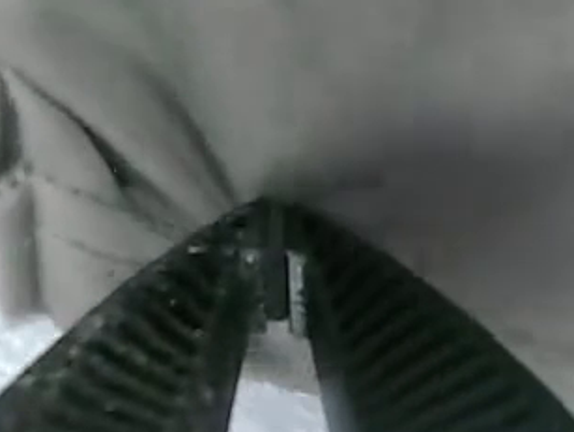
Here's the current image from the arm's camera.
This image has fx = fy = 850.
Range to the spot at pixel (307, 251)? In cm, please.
12.2 centimetres
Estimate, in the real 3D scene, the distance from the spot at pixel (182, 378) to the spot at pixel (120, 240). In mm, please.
42 millimetres
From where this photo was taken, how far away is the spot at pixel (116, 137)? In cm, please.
12.4 centimetres
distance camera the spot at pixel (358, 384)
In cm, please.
9.8 centimetres
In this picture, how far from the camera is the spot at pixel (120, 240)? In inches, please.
5.3 inches
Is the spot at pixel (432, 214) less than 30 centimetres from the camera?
Yep
